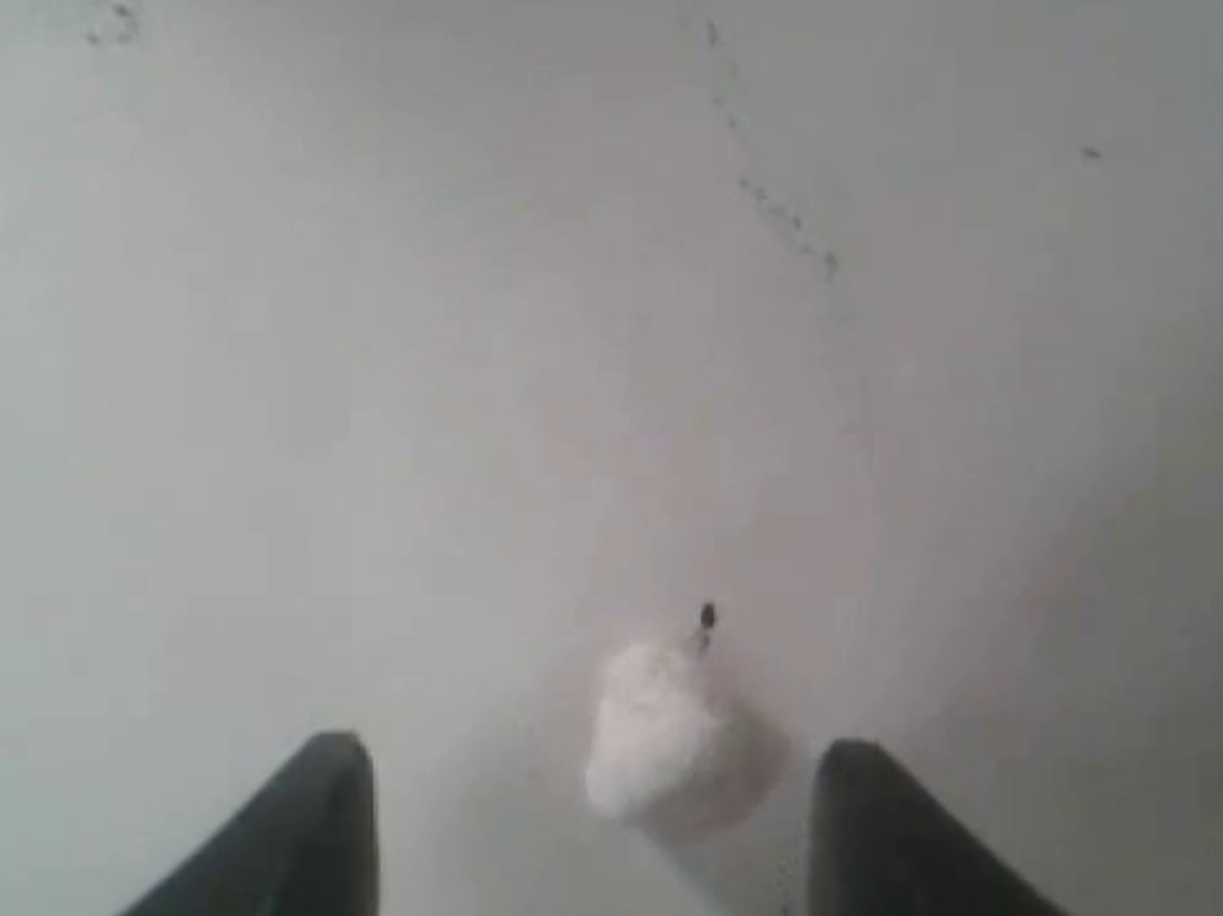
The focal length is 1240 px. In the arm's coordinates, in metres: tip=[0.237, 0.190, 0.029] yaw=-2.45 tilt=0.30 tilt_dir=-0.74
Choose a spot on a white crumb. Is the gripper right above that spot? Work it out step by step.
White crumb: pixel (661, 740)
Spot straight below the gripper: (589, 774)
Gap right in the picture: about 0.009 m
Gap up in the picture: about 0.004 m
Picture right, in the arm's axes = (cos(yaw), sin(yaw)) = (cos(-2.45), sin(-2.45)) = (-0.770, -0.638)
Picture up, in the arm's axes = (-sin(yaw), cos(yaw)) = (0.638, -0.770)
Move = gap right * picture right + gap up * picture up = 0.009 * (-0.770, -0.638) + 0.004 * (0.638, -0.770) = (-0.004, -0.009) m
Target = tip + move = (0.237, 0.190) + (-0.004, -0.009) = (0.233, 0.181) m
Distance to move = sqrt((-0.004)^2 + (-0.009)^2) = 0.010 m
Lined up (within 0.02 m)? 0.010 < 0.02, so yes
